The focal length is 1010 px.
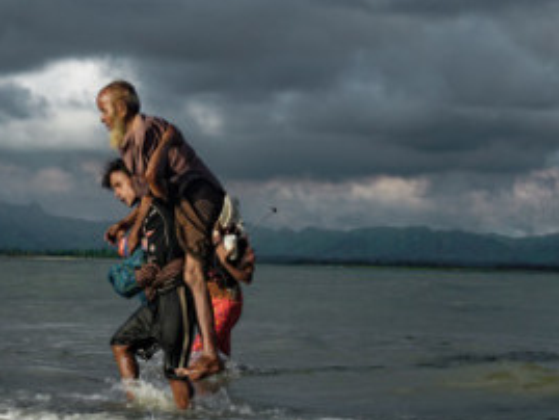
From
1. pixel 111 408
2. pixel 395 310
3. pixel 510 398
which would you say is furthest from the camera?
pixel 395 310

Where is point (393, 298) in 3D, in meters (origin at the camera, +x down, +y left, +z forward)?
(4.63, -5.97, 52.66)

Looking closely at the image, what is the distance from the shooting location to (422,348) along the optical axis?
21.9 meters

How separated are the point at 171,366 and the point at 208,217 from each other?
144 cm

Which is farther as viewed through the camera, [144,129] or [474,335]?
[474,335]

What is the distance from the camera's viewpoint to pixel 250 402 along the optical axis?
1162 cm

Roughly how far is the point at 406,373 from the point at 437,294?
48089mm

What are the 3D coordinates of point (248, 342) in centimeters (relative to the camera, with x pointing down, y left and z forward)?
(285, 67, 2174)

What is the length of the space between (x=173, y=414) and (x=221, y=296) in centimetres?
277

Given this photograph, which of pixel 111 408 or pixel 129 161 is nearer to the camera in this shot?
pixel 129 161

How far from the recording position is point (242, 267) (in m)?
12.3

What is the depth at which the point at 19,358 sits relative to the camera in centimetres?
1673

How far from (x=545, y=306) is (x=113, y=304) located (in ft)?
72.1

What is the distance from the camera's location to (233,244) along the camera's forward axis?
476 inches

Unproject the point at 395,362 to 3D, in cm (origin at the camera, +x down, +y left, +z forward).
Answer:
(274, -208, 1797)

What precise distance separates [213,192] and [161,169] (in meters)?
0.51

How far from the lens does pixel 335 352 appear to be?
783 inches

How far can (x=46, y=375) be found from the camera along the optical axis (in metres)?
14.2

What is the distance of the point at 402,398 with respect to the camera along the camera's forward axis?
12367 millimetres

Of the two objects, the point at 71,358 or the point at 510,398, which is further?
the point at 71,358

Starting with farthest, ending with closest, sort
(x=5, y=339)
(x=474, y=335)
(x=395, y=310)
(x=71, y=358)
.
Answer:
(x=395, y=310), (x=474, y=335), (x=5, y=339), (x=71, y=358)

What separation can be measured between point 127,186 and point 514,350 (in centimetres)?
1504

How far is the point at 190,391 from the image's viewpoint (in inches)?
384
